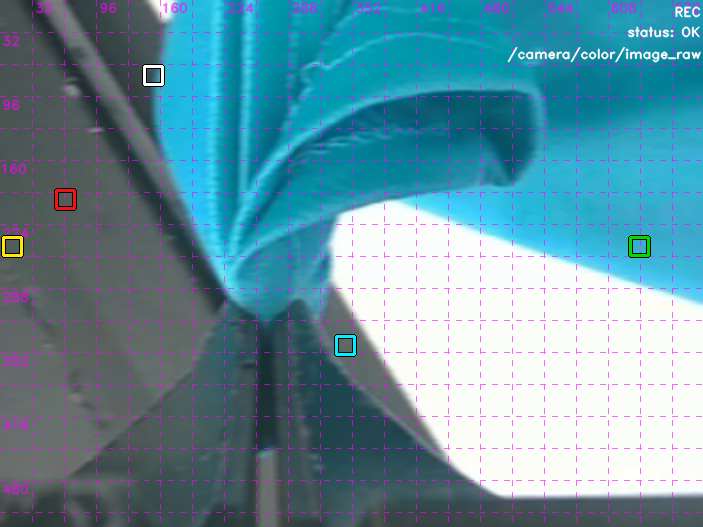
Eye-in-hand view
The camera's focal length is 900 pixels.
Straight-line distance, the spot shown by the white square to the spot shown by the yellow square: 7.8 centimetres.
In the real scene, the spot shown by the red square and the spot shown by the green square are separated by 16.9 centimetres, point to point.
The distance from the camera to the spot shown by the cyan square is 26.8 centimetres.
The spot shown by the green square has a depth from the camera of 23.1 centimetres.
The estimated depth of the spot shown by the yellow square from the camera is 29.2 centimetres.
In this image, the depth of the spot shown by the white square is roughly 26.5 centimetres.
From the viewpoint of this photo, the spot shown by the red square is 28.1 centimetres away.
